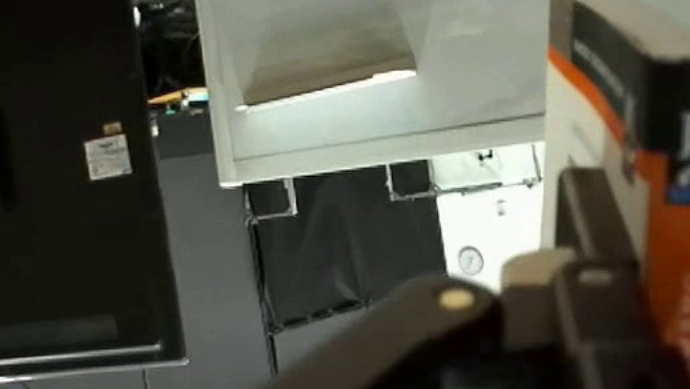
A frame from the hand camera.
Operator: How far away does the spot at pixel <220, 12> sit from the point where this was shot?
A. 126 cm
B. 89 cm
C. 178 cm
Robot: C.
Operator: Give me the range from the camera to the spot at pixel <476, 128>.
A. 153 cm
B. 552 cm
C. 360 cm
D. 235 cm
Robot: A.
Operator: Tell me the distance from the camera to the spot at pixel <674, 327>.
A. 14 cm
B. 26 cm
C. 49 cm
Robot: A.
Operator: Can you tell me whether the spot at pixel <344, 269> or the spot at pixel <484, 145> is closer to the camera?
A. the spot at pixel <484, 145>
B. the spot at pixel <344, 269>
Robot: A.
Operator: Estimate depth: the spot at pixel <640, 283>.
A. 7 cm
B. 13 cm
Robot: B.
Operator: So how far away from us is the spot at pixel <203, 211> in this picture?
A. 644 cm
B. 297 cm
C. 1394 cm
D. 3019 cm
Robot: A.
